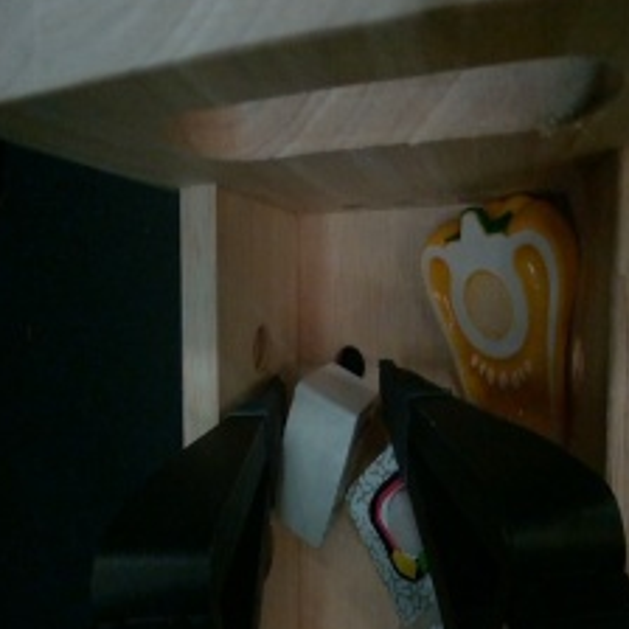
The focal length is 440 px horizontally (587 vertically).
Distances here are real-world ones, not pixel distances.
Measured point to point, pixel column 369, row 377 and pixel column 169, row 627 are 4in apart.
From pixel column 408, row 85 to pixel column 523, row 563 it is 3in.
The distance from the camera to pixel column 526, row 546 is 3in.
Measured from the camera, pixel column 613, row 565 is 3in away.
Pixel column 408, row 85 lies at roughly 3in from the camera.
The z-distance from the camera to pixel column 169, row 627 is 3in.
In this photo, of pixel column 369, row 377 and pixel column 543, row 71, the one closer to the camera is pixel column 543, row 71.
